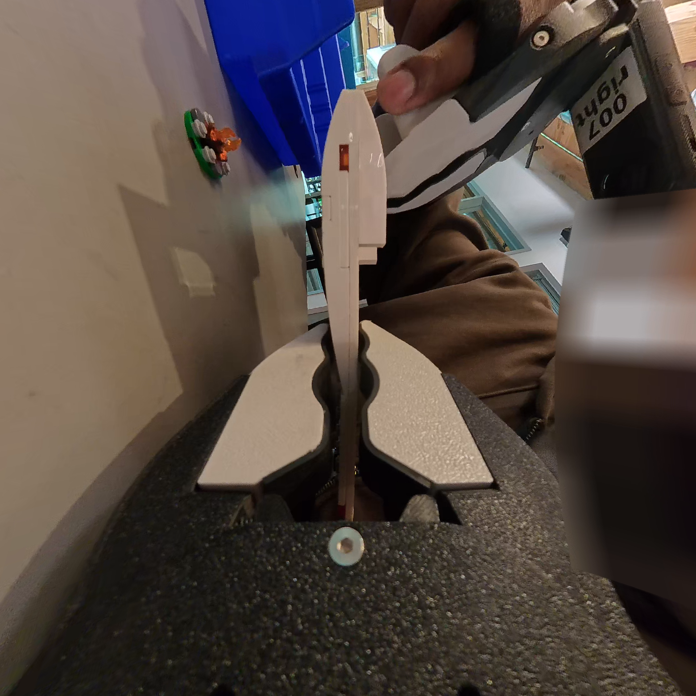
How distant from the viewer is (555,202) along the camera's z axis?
109.96 inches

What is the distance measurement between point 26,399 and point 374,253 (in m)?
0.10

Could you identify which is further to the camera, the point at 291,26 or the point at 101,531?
the point at 291,26

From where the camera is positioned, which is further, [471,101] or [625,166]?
[625,166]

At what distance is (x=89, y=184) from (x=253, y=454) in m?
0.09

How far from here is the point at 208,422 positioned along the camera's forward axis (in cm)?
7.8

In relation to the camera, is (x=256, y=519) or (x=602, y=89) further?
(x=602, y=89)

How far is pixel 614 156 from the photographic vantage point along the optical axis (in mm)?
165

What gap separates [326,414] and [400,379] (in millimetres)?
27

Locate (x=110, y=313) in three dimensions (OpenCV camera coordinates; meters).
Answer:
(-0.068, -0.010, 0.084)

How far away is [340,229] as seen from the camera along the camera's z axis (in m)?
0.10

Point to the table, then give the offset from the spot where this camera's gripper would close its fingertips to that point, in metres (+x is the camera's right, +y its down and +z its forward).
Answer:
(75,226), offset (-0.072, -0.023, -0.066)

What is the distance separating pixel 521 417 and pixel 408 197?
0.23 meters

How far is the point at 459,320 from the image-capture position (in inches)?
12.53

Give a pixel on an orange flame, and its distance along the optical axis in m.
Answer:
(224,140), 0.162 m

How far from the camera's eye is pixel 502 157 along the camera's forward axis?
19.1 centimetres

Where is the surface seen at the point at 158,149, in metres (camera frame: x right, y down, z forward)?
(-0.079, -0.083, 0.122)

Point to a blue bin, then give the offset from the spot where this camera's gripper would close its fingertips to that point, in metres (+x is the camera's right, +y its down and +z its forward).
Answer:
[286, 56], offset (-0.043, -0.199, 0.065)

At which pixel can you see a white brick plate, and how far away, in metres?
[352,226], 0.099 metres

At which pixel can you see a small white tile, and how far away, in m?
(195, 274), 0.132 m

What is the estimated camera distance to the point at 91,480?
7.0 centimetres

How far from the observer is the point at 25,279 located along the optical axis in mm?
64
